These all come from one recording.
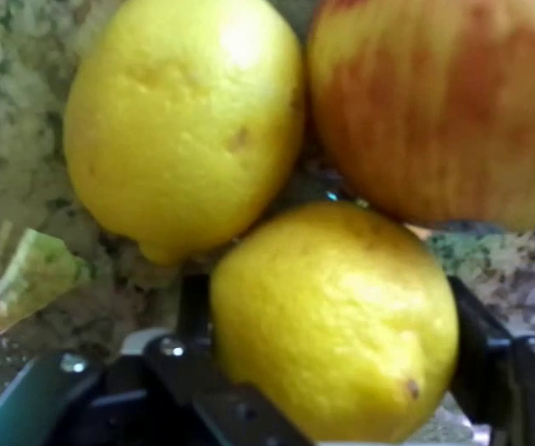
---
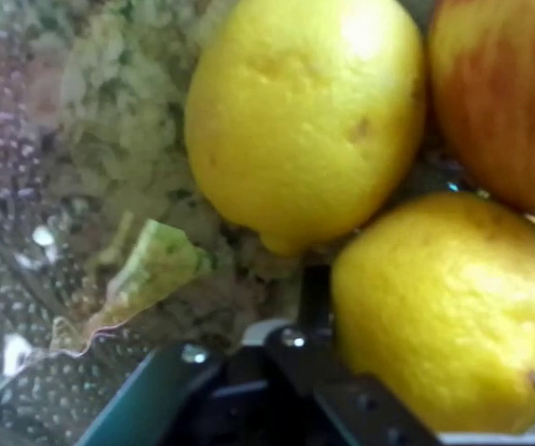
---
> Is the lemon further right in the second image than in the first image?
Yes.
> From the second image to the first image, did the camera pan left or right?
Right.
